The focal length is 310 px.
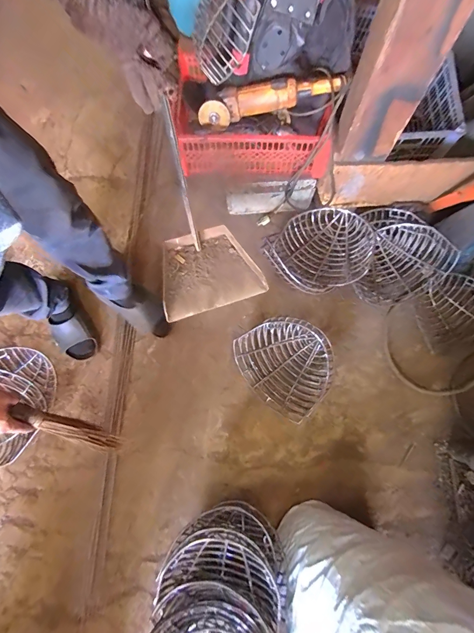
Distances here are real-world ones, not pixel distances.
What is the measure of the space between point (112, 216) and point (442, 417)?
1193 mm

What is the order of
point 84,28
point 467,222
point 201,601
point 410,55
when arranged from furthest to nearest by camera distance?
point 467,222
point 201,601
point 410,55
point 84,28

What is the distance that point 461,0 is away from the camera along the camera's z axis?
19.78 inches

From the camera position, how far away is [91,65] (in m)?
1.110

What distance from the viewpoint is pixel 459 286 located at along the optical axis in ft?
3.225

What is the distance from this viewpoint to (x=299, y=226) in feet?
3.276

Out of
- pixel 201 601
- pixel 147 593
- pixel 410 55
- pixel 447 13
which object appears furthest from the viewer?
pixel 147 593

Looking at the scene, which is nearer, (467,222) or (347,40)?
(347,40)

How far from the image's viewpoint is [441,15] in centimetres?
52.0

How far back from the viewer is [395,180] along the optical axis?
2.832 ft

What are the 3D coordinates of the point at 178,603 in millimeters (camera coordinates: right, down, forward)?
(-135, 660, 722)

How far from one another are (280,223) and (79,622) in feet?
4.051

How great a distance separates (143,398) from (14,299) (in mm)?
419

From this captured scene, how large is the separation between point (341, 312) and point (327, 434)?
1.227 ft

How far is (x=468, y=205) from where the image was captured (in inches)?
34.14

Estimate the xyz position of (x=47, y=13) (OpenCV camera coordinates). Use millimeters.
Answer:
(-629, -1003, 1038)

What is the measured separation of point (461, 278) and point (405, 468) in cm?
58.9

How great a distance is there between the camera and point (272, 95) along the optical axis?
0.787 metres

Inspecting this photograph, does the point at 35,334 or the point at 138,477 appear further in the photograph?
the point at 35,334

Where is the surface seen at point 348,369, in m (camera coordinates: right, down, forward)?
(0.339, 0.160, 0.955)

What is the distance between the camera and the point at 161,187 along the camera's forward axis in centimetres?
109.8

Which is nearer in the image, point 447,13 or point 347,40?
point 447,13

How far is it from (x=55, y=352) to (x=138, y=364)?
260 mm
